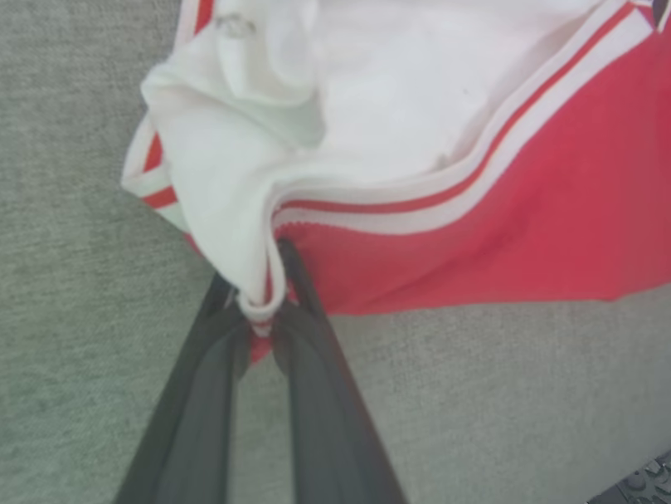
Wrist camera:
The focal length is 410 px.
- So which is further, the spot at pixel <440, 411> or the spot at pixel <409, 160>?
A: the spot at pixel <440, 411>
B: the spot at pixel <409, 160>
- A
- Say the depth of the garment seen at <499, 186>.
A: 12.5 cm
B: 6.0 cm
- A
- Looking at this photo, what's the depth of the spot at pixel <532, 114>?
A: 23.6 cm
B: 12.2 cm
- B
- Estimate the camera's range to the spot at pixel <476, 475>.
A: 16.1 cm
B: 8.7 cm
C: 29.9 cm
- A
- Could you check which is nearer to the camera, the spot at pixel <576, 359> or the spot at pixel <432, 85>?
A: the spot at pixel <576, 359>
B: the spot at pixel <432, 85>
- B
- I want to know how far the spot at pixel <269, 396> is from the camera.
A: 12.1 cm
B: 6.0 cm
C: 24.2 cm
- A
